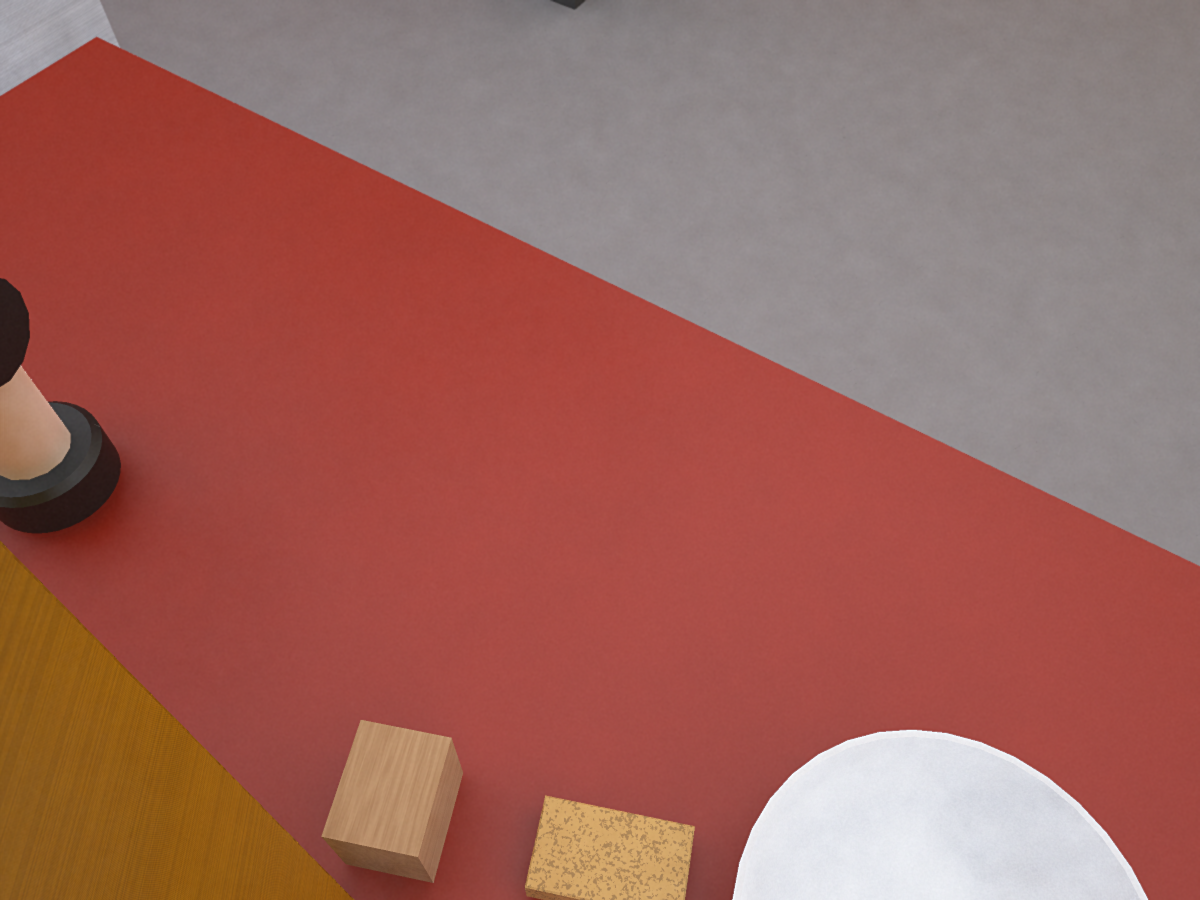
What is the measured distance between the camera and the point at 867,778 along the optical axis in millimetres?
443

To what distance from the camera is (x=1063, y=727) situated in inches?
19.31

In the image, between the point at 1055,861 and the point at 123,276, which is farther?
the point at 123,276

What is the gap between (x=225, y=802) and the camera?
0.257 meters

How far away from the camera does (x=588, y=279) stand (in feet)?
2.161

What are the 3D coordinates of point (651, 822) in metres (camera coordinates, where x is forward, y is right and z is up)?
(0.442, 0.023, -0.167)

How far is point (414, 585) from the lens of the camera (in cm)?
52.9

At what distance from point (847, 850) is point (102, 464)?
43.2 centimetres

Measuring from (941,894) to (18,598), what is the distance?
413mm

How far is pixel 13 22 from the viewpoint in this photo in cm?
153.6

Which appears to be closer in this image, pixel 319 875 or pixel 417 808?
pixel 319 875

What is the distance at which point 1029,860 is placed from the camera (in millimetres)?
433

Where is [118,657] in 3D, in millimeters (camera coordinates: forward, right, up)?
(503, -245, -106)

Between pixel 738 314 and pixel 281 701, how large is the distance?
1.172 meters

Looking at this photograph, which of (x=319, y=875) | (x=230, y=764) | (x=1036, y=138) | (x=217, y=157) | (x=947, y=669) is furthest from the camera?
(x=1036, y=138)

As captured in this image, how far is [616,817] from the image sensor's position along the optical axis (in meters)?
0.443

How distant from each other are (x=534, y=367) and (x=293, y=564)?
187 millimetres
